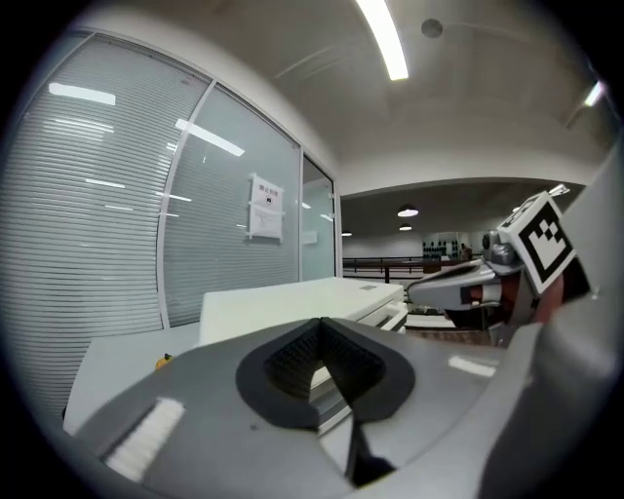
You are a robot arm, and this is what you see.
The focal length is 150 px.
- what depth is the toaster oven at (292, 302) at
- 252 mm
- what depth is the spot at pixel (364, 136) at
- 2162 mm
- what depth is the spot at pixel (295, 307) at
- 230 mm
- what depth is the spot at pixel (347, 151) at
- 2331 mm
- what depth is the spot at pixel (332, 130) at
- 2252 mm
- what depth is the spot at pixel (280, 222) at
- 1196 mm
